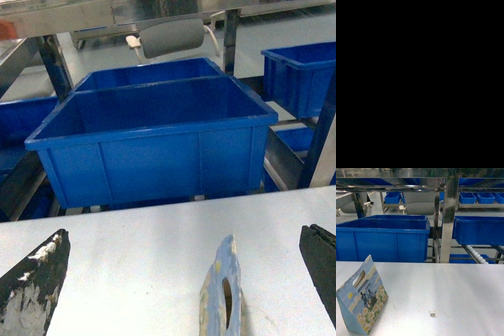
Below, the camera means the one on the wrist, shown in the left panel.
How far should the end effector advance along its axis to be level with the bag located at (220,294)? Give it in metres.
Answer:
0.100 m
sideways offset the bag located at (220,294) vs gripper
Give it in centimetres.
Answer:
right 4.7 cm
